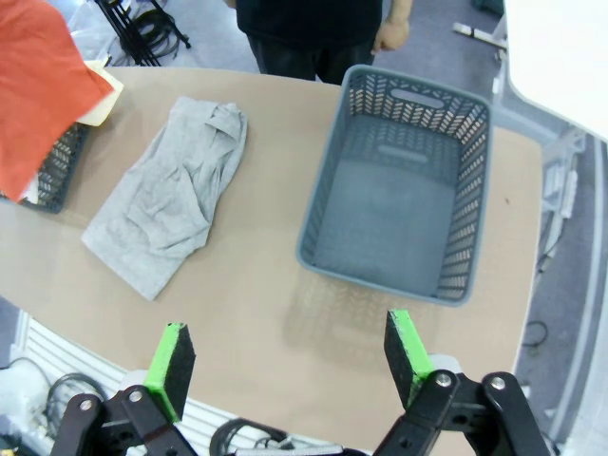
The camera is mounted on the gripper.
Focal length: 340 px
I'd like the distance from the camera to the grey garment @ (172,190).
55.4 centimetres

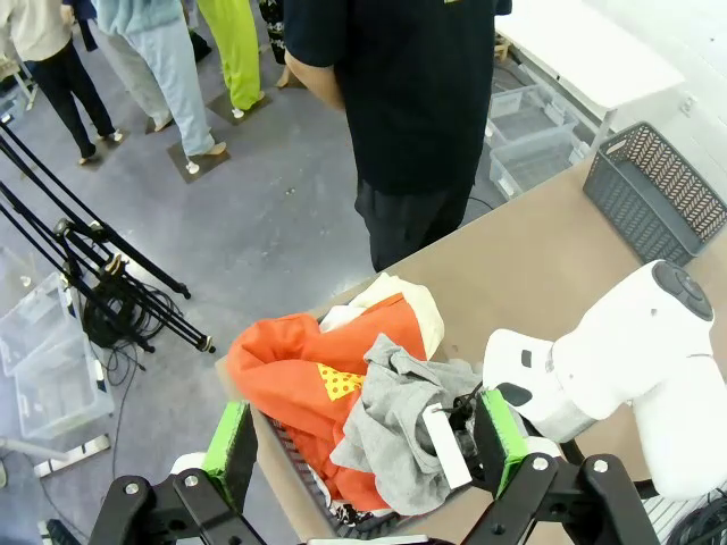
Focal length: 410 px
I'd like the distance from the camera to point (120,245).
124.3 centimetres

